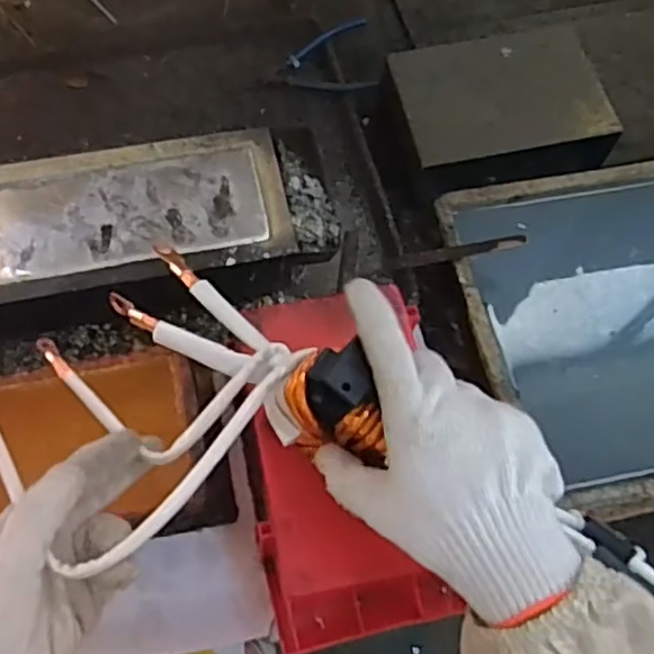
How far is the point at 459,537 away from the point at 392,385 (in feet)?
0.256

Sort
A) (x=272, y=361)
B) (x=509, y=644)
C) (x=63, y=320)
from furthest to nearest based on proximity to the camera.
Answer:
1. (x=63, y=320)
2. (x=272, y=361)
3. (x=509, y=644)

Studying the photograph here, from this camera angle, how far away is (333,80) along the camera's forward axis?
2.558 feet

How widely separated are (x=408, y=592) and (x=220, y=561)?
163 mm

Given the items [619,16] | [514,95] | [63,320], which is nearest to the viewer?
[63,320]

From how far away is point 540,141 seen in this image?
0.699 metres

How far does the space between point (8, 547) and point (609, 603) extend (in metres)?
0.286

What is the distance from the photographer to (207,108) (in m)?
0.756

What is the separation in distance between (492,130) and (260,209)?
0.835 ft

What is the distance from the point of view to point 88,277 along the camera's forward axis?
58.3cm

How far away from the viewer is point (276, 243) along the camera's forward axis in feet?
1.997

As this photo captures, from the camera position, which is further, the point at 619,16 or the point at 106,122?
the point at 619,16

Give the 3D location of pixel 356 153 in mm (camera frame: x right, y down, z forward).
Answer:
(30, -186, 745)

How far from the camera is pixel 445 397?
0.379m

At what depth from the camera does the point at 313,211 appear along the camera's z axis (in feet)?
2.067

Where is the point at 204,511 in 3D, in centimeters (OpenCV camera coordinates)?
(-10.0, 14.7, 58.7)

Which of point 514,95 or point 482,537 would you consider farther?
point 514,95

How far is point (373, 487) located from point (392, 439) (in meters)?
0.032

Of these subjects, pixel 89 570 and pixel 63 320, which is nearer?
pixel 89 570

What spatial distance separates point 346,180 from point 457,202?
13.1 centimetres

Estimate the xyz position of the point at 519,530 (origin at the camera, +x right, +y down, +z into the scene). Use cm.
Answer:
(8.9, 9.4, 35.1)

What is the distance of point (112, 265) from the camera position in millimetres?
591

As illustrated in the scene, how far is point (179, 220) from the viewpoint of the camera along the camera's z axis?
0.612 meters
